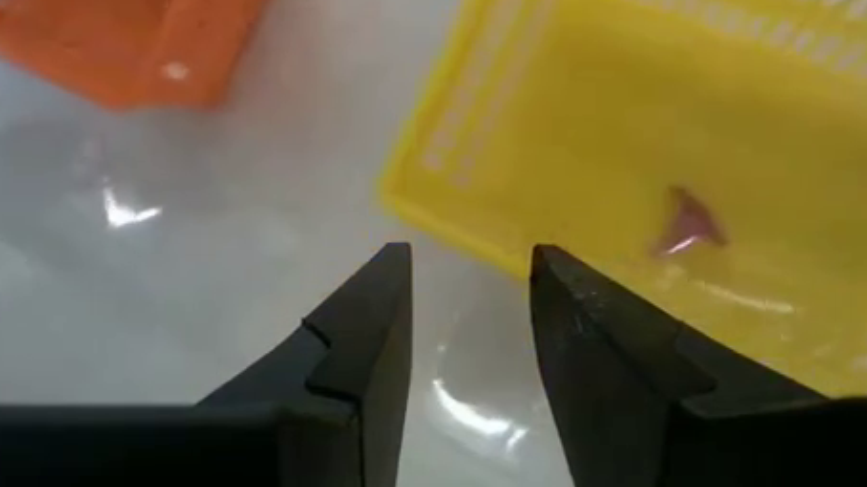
Sideways adjustment for the yellow basket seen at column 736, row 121?
(a) right: 0.091 meters
(b) left: 0.091 meters
=> (a) right: 0.091 meters
How far is the yellow basket beyond where the jaws currently end, along the gripper axis?
(a) 0.211 meters
(b) 0.103 meters
=> (b) 0.103 meters
